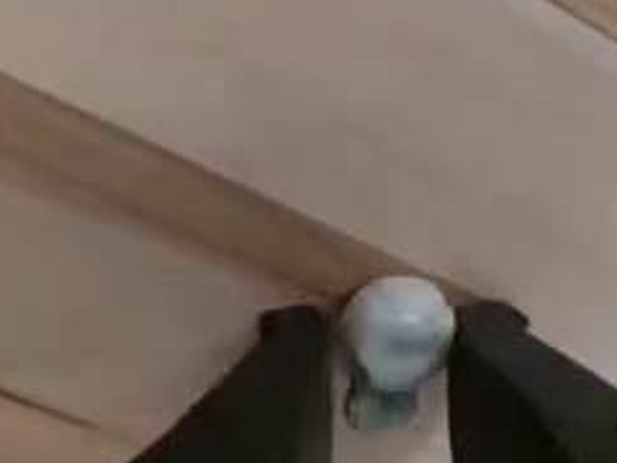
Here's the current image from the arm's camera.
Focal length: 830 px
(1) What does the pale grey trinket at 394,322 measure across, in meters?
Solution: 0.011 meters
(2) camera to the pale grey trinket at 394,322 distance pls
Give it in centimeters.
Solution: 8.5 centimeters
